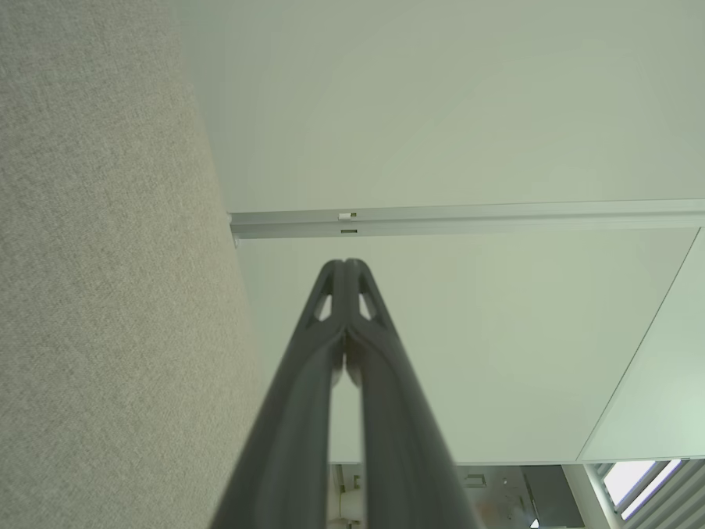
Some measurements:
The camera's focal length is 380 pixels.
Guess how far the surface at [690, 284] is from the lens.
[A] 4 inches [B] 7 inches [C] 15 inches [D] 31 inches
[D]
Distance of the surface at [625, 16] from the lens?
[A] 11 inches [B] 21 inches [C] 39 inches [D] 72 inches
[B]
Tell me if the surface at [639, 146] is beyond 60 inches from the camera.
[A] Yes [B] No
[B]
